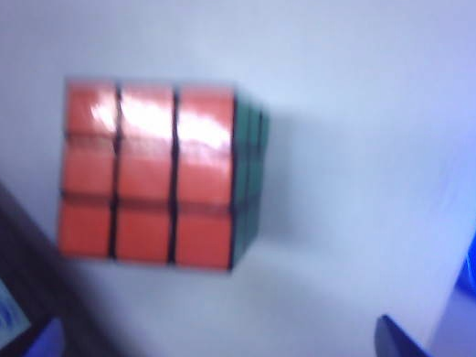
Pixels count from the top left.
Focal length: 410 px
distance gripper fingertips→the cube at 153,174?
51 mm

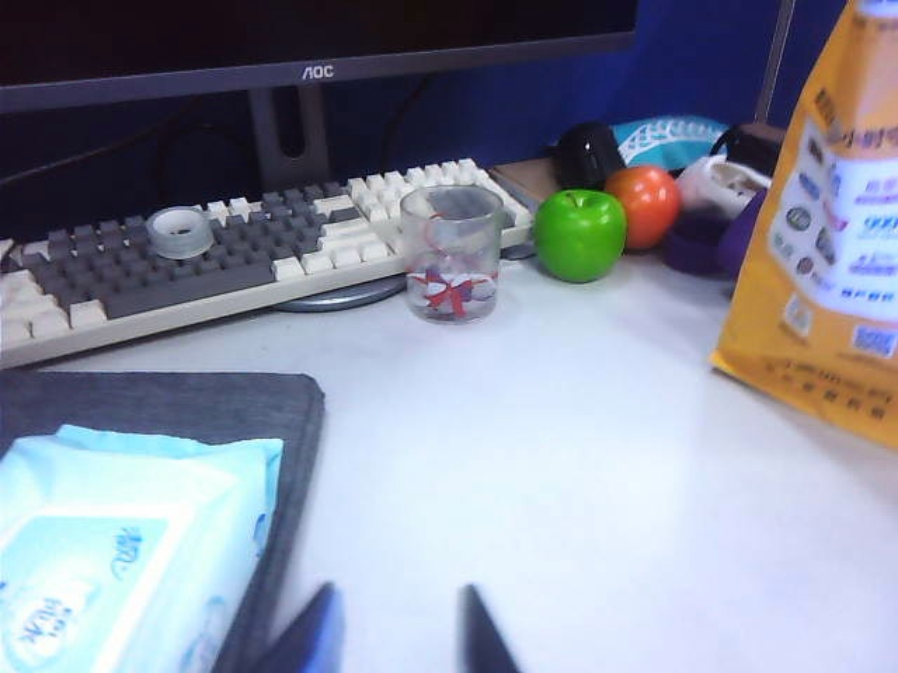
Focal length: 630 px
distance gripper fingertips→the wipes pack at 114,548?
194 mm

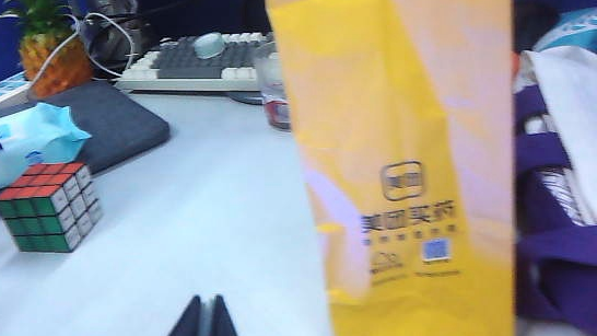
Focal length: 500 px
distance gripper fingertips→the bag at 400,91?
149 mm

